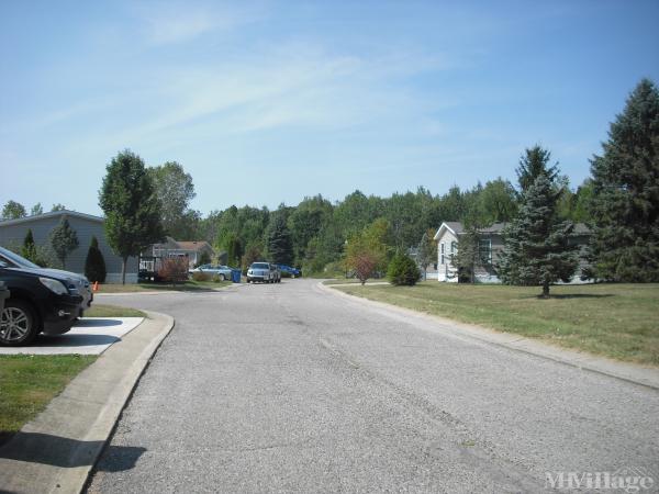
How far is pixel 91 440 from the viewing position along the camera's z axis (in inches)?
218

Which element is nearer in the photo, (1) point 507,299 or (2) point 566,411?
(2) point 566,411

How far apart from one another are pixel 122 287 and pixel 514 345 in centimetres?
2653

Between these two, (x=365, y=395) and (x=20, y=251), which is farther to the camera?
(x=20, y=251)

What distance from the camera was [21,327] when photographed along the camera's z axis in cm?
1052

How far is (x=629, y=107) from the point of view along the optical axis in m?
40.3

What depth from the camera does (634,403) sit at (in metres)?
7.37

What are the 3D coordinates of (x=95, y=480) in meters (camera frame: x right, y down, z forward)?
(-1.83, 1.83, 4.70)

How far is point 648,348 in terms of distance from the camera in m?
10.9

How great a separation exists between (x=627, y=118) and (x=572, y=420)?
39192 mm

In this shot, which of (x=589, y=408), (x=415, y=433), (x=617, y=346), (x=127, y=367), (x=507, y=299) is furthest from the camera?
(x=507, y=299)

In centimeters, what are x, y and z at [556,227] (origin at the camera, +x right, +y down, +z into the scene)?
(1025, -87, 2714)

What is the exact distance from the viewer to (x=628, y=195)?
127 ft

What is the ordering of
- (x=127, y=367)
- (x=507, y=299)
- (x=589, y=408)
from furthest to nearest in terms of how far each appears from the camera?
(x=507, y=299) > (x=127, y=367) > (x=589, y=408)

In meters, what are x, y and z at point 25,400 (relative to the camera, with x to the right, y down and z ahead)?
(-3.28, 1.66, 6.49)

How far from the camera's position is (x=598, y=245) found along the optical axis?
4069 cm

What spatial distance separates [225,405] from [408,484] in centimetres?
297

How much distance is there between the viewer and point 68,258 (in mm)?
40531

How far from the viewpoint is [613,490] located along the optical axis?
452cm

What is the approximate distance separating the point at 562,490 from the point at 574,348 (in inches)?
299

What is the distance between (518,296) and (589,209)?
16.9 m

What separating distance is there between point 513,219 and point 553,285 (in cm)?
1214

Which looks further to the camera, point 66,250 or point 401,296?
point 66,250
